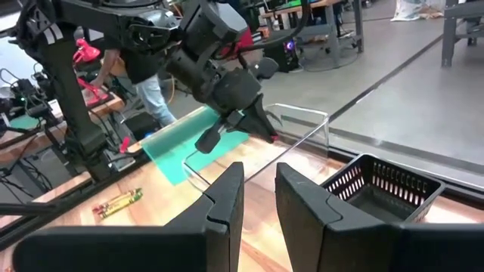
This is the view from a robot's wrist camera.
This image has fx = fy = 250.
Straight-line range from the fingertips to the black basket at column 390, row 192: 32.9cm.
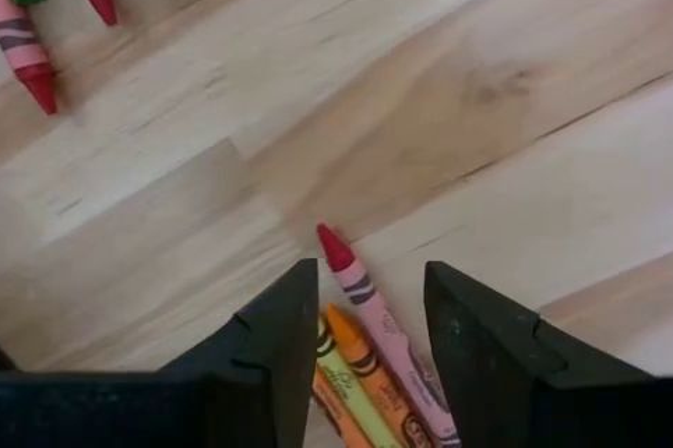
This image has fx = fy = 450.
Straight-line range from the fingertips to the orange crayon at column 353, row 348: 3.4cm.
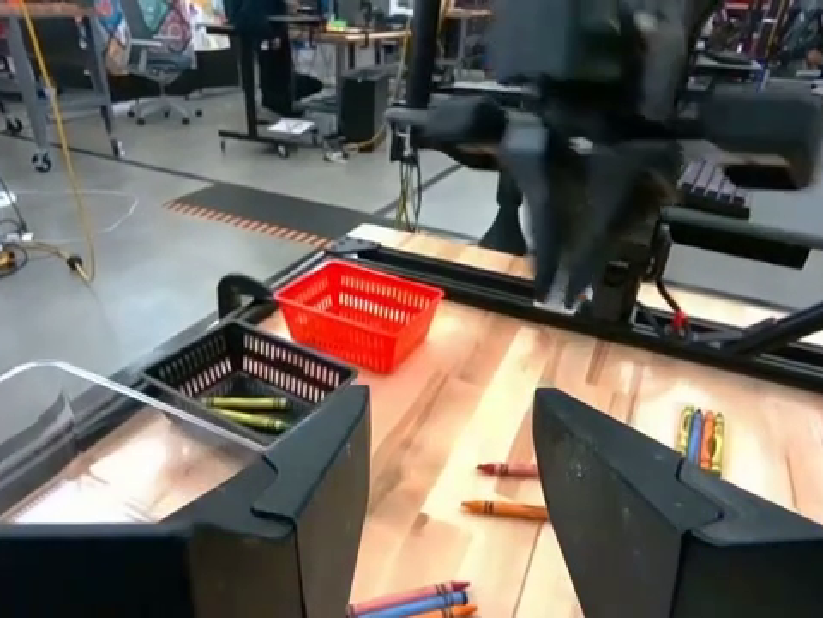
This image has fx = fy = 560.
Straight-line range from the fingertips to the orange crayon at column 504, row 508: 34.3cm.
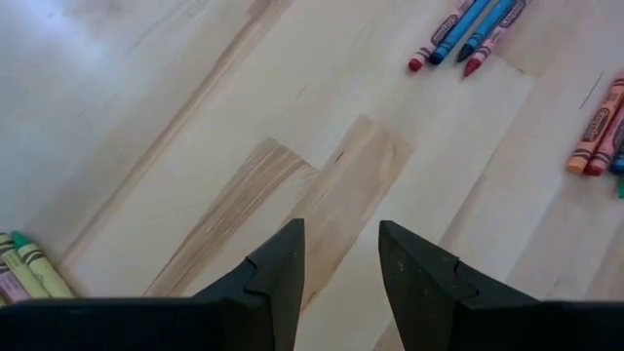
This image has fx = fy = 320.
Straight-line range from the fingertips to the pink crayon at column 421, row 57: 15.8cm.
